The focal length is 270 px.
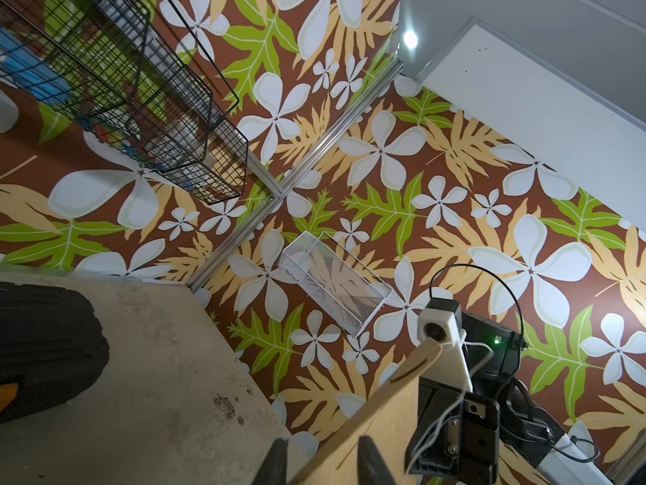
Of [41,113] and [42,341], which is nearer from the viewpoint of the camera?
[42,341]

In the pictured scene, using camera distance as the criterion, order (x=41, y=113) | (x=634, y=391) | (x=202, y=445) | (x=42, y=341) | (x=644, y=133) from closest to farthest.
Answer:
(x=42, y=341)
(x=41, y=113)
(x=202, y=445)
(x=634, y=391)
(x=644, y=133)

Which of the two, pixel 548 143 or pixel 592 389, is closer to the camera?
pixel 592 389

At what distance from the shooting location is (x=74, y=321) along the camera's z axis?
0.356 meters

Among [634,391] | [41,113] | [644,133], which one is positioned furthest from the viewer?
[644,133]

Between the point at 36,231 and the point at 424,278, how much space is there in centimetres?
78.4

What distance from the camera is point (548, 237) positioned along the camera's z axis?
665mm

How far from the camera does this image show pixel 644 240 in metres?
0.623

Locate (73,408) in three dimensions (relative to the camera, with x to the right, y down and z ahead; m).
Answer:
(-0.312, 0.194, 0.348)

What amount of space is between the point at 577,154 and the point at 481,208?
0.925 ft

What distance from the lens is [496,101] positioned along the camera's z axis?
78.1 centimetres

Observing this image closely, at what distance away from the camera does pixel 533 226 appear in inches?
26.67

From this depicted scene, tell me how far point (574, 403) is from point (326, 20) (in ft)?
3.105

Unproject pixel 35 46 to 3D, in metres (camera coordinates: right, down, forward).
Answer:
(-0.319, -0.204, 0.305)

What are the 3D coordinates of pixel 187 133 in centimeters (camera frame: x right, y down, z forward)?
(-24.2, -18.4, 49.1)

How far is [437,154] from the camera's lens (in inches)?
30.51

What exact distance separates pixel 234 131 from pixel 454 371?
0.485 meters

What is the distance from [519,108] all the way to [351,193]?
0.526m

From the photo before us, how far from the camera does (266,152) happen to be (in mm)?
707

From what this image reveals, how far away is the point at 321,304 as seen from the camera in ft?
2.160

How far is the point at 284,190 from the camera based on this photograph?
84.4cm

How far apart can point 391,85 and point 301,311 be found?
0.717m

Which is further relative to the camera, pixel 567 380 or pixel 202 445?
pixel 567 380
